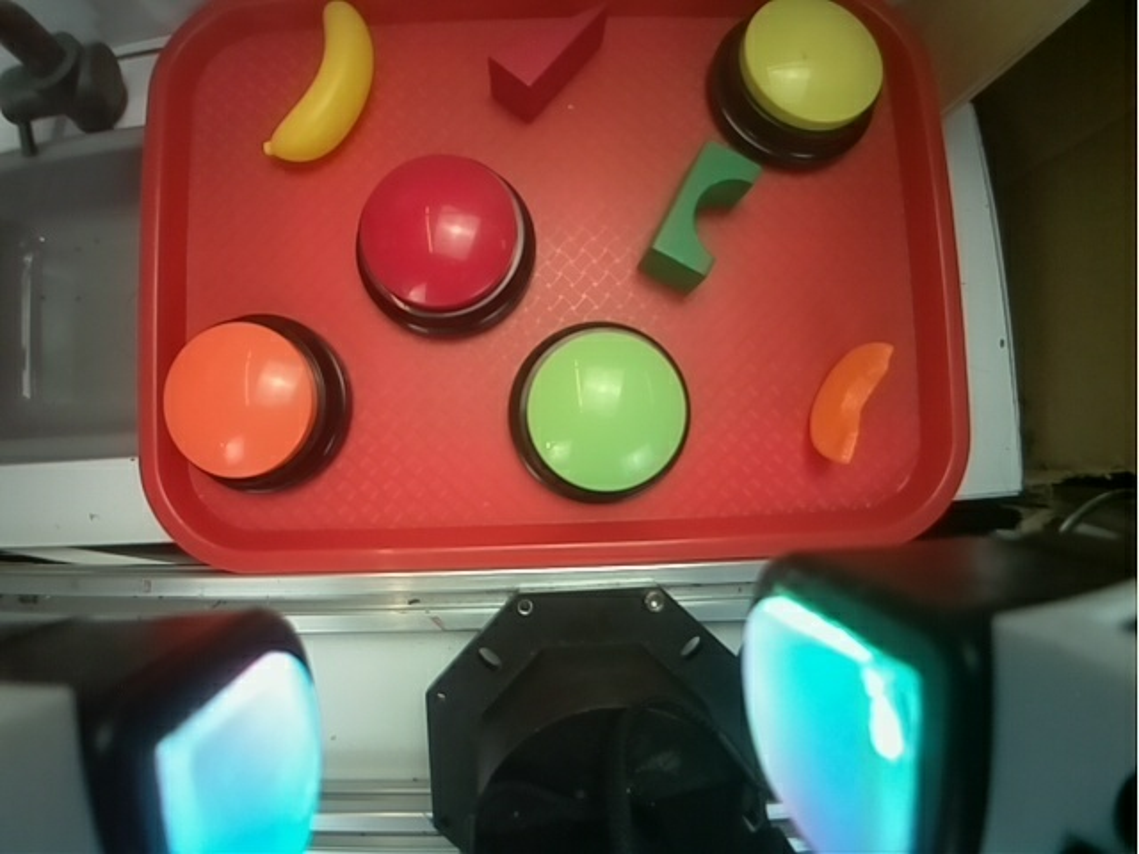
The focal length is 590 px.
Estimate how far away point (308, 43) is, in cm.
29.5
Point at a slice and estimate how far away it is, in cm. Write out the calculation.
Position in the image: (851, 402)
Edge pixels: (821, 456), (867, 344)
Apparent size = sqrt((867 - 821)^2 + (456 - 344)^2) = 121 px
True size: about 5.8 cm
Depth = focal length * true size / apparent size = 590 * 5.8 / 121 = 28.3 cm
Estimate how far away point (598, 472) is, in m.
0.26
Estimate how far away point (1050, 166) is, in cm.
27.1
